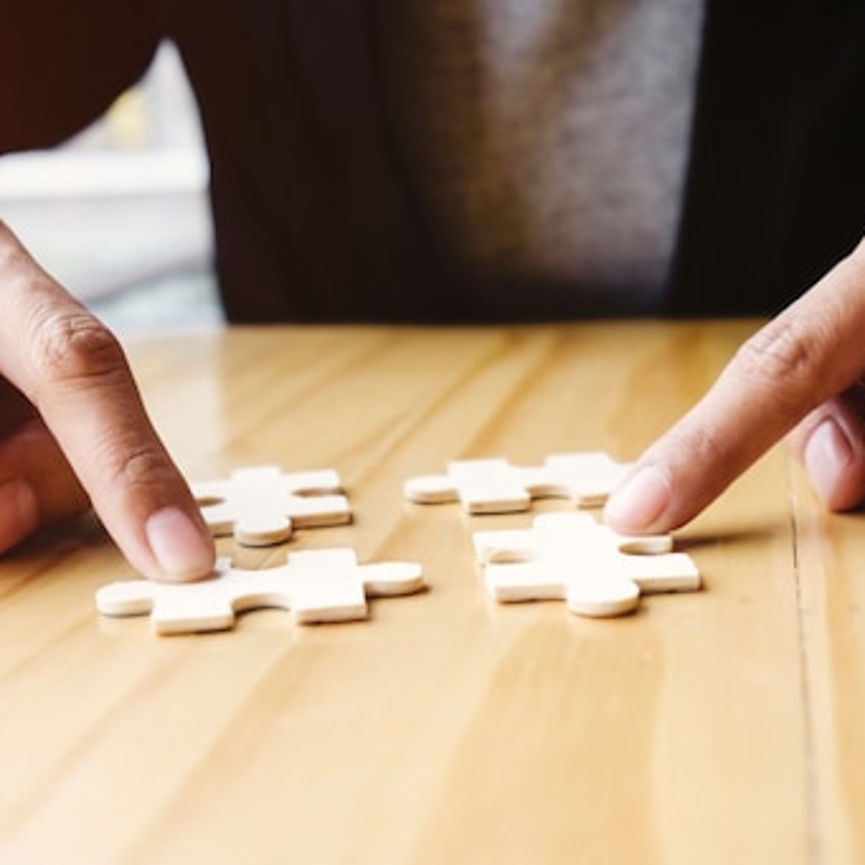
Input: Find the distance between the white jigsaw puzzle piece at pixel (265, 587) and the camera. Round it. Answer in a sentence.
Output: Looking through the camera, the white jigsaw puzzle piece at pixel (265, 587) is about 36 cm away.
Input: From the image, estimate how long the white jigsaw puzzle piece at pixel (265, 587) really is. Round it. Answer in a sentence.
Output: Measured end to end, the white jigsaw puzzle piece at pixel (265, 587) is approximately 6 cm.
